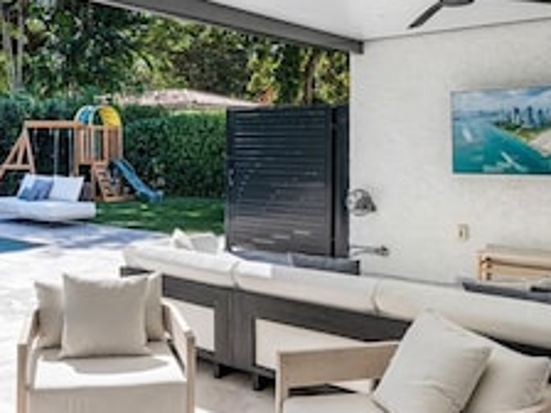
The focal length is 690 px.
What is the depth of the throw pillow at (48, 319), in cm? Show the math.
Edges: (47, 281), (51, 349)
True span ~ 34.3 cm
Apparent span = sqrt((51 - 47)**2 + (349 - 281)**2) = 68 px
Depth = focal length * true span / apparent span = 690 * 34.3 / 68 = 348.0 cm
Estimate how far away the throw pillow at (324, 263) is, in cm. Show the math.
Edges: (289, 257), (360, 267)
True span ~ 39.8 cm
Apparent span = sqrt((360 - 289)**2 + (267 - 257)**2) = 72 px
Depth = focal length * true span / apparent span = 690 * 39.8 / 72 = 381.4 cm
